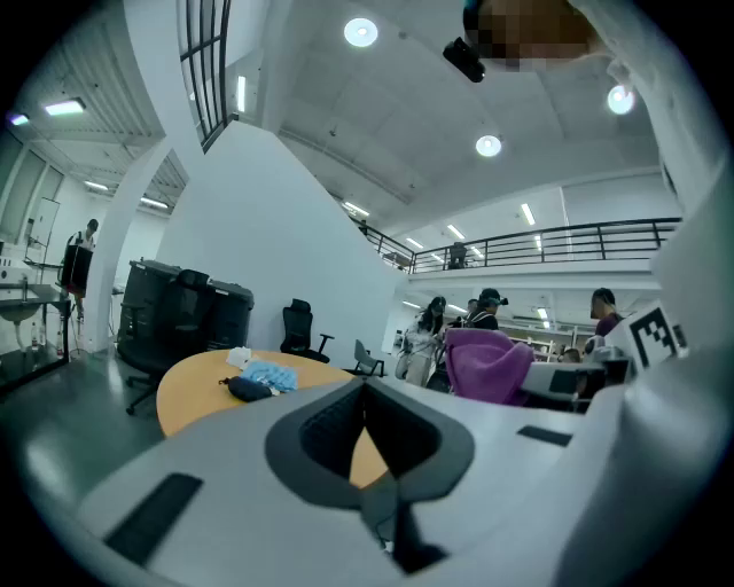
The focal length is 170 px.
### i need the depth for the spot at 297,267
2458 mm

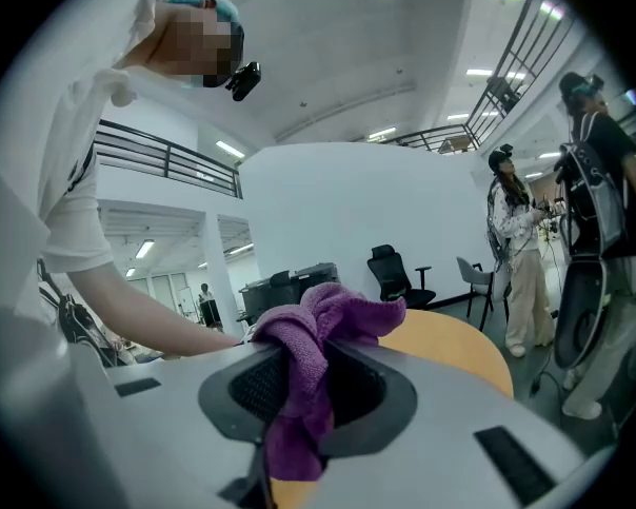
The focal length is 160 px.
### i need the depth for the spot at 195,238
3234 mm

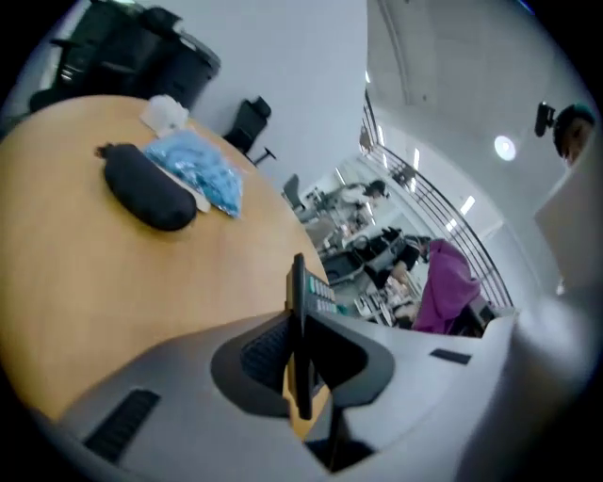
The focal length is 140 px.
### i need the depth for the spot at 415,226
3043 mm

